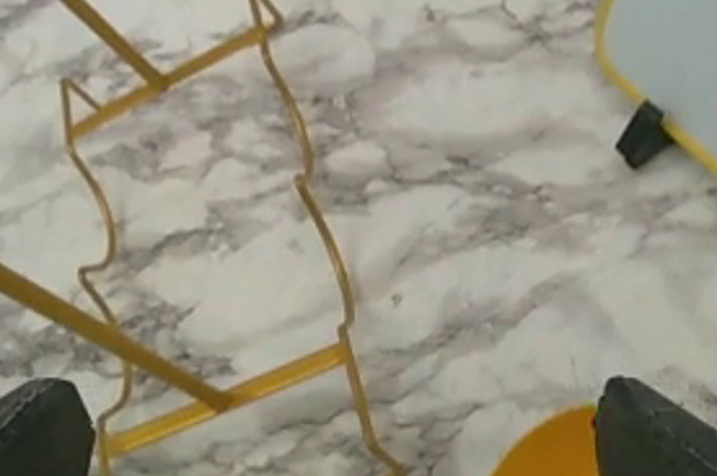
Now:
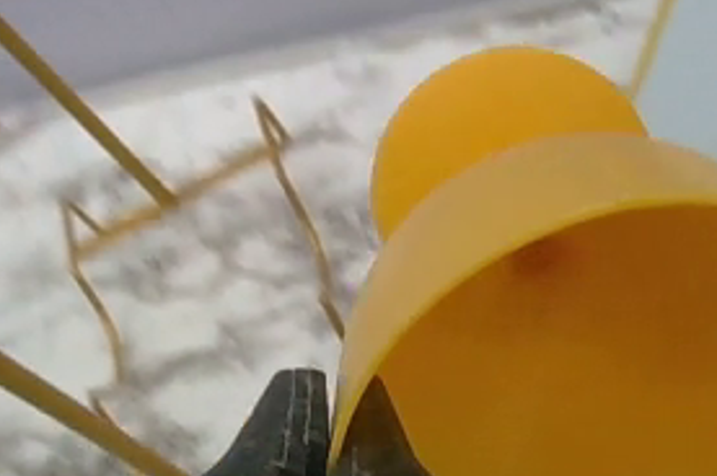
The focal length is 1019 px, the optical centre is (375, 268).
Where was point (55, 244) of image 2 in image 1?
[56, 121]
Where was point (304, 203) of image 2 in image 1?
[290, 87]
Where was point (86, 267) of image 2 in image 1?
[82, 146]
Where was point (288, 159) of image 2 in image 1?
[278, 42]
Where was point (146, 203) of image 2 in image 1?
[139, 83]
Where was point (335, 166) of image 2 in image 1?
[326, 50]
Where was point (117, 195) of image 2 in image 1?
[117, 72]
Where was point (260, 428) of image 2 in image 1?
on the gripper
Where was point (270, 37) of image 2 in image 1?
out of view
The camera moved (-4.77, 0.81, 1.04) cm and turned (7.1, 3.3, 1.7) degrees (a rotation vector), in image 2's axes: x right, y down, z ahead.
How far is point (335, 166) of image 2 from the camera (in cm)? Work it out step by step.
Match in image 1: (326, 50)
Lens distortion: small
With the camera's turn undone = (326, 50) rotated by (-7.1, -3.3, -1.7) degrees = (264, 181)
Shift in x = 264 - 335 = -71 px
Pixels from centre = 264 - 375 = -111 px
Depth = (focal length × move right - pixels from centre × move ahead) / shift = (1019 × (-4.77) - (-111) × 1.04) / (-71) = (-4860.63 - (-115.44)) / (-71) = -4745.19 / (-71) = 66.8 cm
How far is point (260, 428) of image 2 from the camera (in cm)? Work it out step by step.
Match in image 1: it moves with the camera, so can't triangulate
Depth ≈ 11.9 cm
